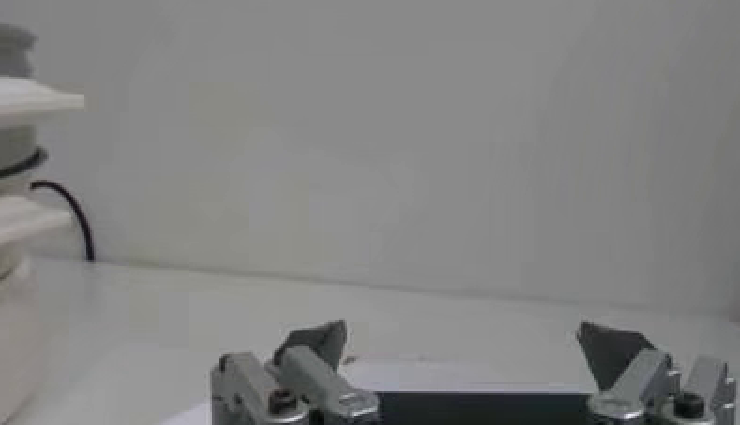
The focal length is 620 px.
Q: How far does the camera sit from the point at (x=394, y=373) (inches)? Format: JSON
A: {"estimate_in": 15.6}
Q: The point at (x=167, y=154) is how far from the camera (inches)? Format: JSON
A: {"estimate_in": 24.5}
Q: What's the distance to the point at (x=465, y=130) from the camera position (inches)? Format: JSON
A: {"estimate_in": 22.0}
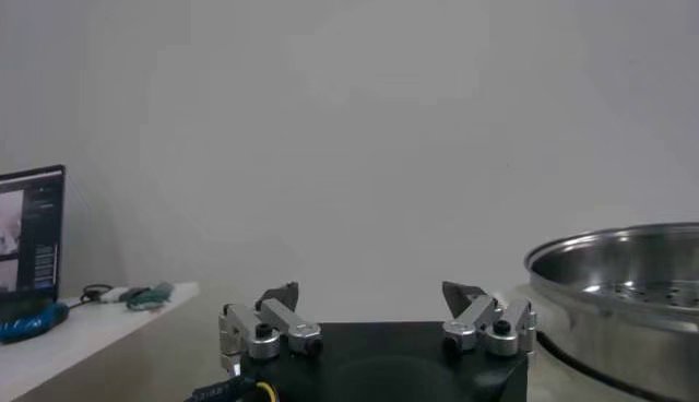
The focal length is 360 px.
Q: How far does the camera sit from the point at (x=603, y=181) (inches)? Format: JSON
A: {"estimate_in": 24.5}
Q: The point at (x=86, y=270) is how far from the camera (inches)? Format: JSON
A: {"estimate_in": 30.8}
Q: What's the distance to the point at (x=647, y=161) from the camera position (inches)? Format: JSON
A: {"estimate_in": 24.0}
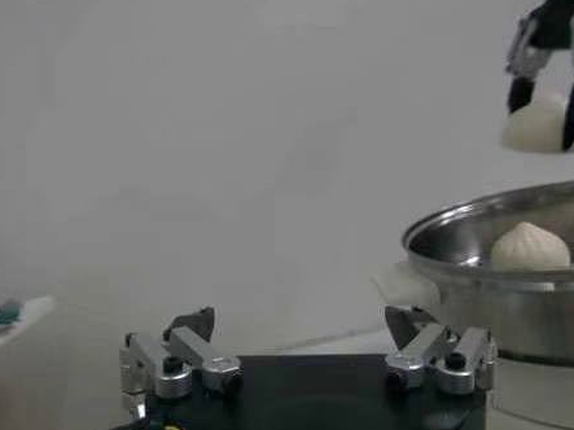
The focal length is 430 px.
Q: How far does the camera sit from the point at (x=198, y=23) (inches)? Format: JSON
A: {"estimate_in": 26.7}
Q: The point at (x=288, y=342) is how far from the camera (inches)? Format: JSON
A: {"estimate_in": 29.9}
Q: What's the distance to the point at (x=103, y=216) from the camera position (inches)? Format: JSON
A: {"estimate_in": 28.6}
